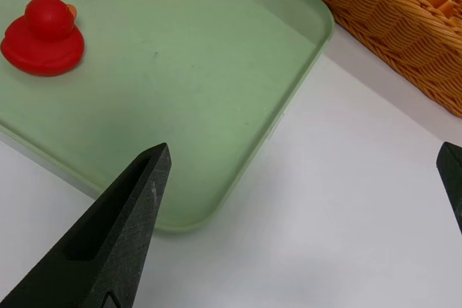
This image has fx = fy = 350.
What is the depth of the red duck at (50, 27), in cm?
22.4
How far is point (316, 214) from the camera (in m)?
0.279
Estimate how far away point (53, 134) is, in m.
0.232
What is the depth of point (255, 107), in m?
0.291
